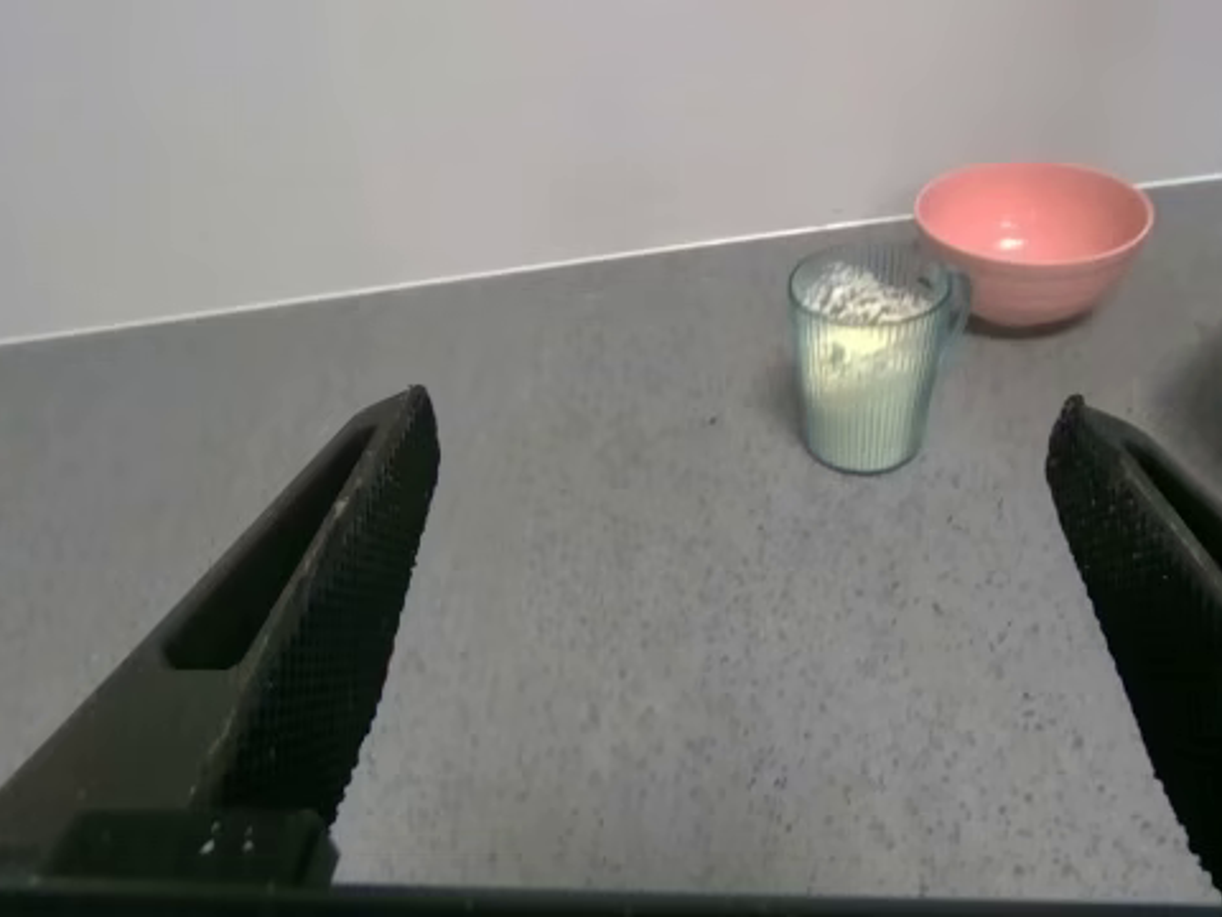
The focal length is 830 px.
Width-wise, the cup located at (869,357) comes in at 8 centimetres.
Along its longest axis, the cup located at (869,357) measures 13 centimetres.
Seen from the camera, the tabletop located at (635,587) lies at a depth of 44 centimetres.
